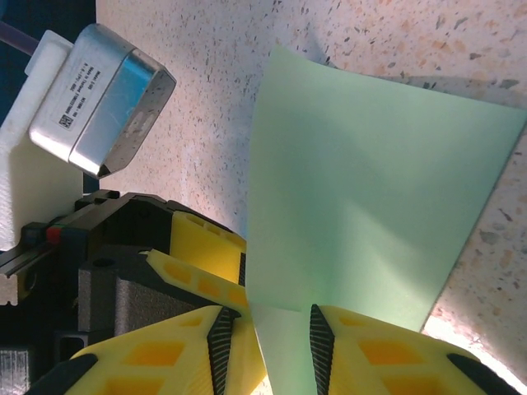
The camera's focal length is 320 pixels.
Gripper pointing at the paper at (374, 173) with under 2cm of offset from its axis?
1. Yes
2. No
2
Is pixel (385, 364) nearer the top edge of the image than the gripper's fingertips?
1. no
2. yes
1
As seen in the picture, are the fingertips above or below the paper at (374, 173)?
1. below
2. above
1
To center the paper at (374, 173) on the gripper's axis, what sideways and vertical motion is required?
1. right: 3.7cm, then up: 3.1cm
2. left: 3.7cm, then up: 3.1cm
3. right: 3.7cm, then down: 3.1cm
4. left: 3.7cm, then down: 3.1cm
1
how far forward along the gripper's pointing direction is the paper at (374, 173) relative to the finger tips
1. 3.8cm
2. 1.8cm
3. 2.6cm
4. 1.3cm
1
